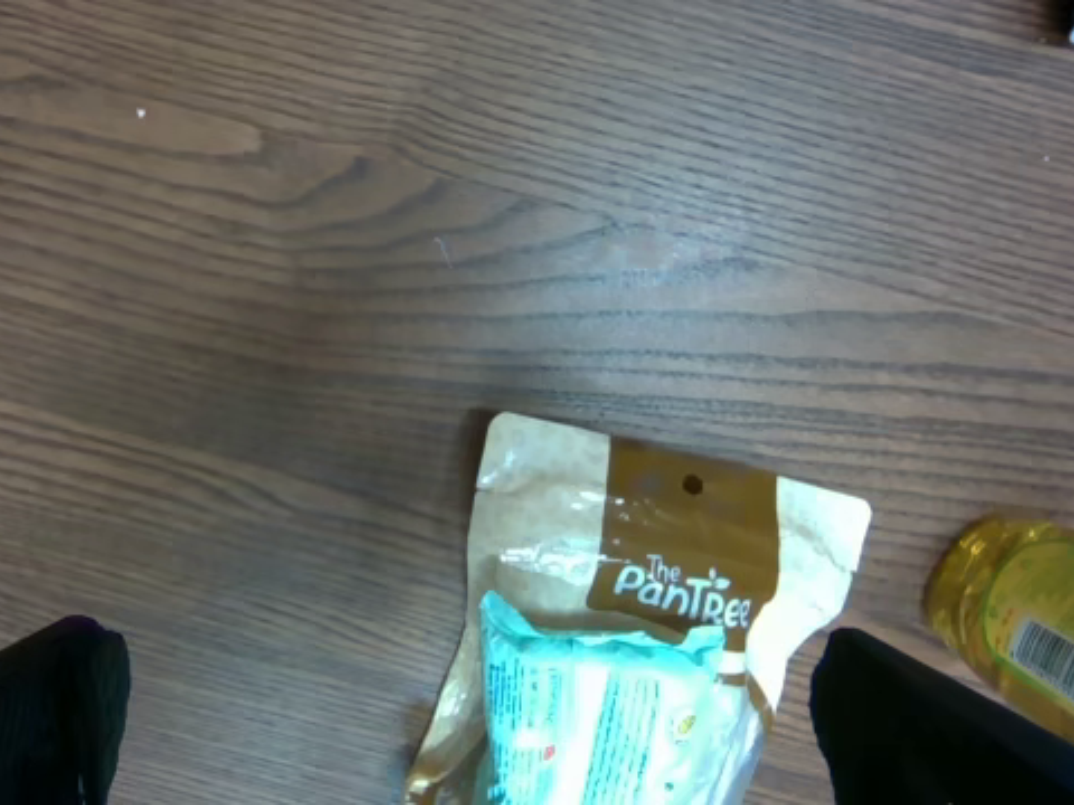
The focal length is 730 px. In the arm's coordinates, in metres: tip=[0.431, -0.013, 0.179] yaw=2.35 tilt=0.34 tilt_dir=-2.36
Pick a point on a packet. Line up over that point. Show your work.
Packet: pixel (634, 537)
Going straight down, the gripper lands at: (459, 435)
Offset right in the image ≈ 0.058 m
Offset up in the image ≈ -0.028 m
Image right, in the arm's axes = (cos(yaw), sin(yaw)) = (cos(2.35), sin(2.35)) = (-0.703, 0.711)
Image up, in the arm's axes = (-sin(yaw), cos(yaw)) = (-0.711, -0.703)
Move = offset right × image right + offset up × image up = 0.058 × (-0.703, 0.711) + (-0.028) × (-0.711, -0.703) = (-0.021, 0.061) m
Target = tip + move = (0.431, -0.013) + (-0.021, 0.061) = (0.410, 0.048) m
Distance to move = √((-0.021)² + 0.061²) = 0.065 m
Lined up before moving (within 0.02 m)? 0.065 ≥ 0.02, so no
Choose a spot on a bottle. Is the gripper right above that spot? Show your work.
Bottle: pixel (1048, 600)
Going straight down, the gripper lands at: (459, 435)
Offset right in the image ≈ 0.190 m
Offset up in the image ≈ -0.044 m
Image right, in the arm's axes = (cos(yaw), sin(yaw)) = (cos(2.35), sin(2.35)) = (-0.703, 0.711)
Image up, in the arm's axes = (-sin(yaw), cos(yaw)) = (-0.711, -0.703)
Move = offset right × image right + offset up × image up = 0.190 × (-0.703, 0.711) + (-0.044) × (-0.711, -0.703) = (-0.102, 0.166) m
Target = tip + move = (0.431, -0.013) + (-0.102, 0.166) = (0.329, 0.153) m
Distance to move = √((-0.102)² + 0.166²) = 0.195 m
Lined up (within 0.02 m)? 0.195 ≥ 0.02, so no
